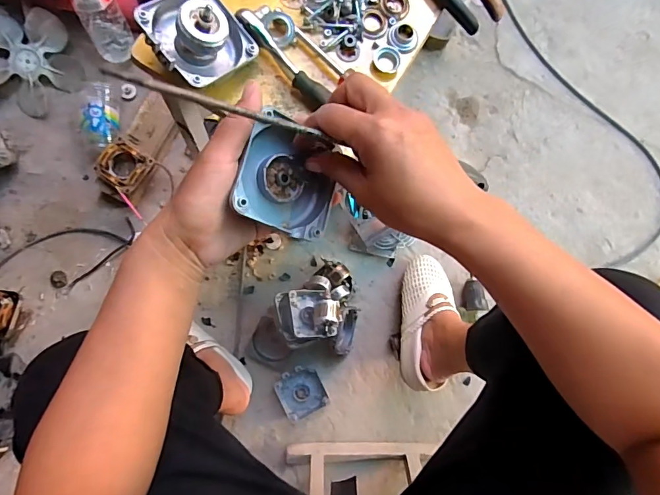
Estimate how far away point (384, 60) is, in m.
0.434
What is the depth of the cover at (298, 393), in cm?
81.1
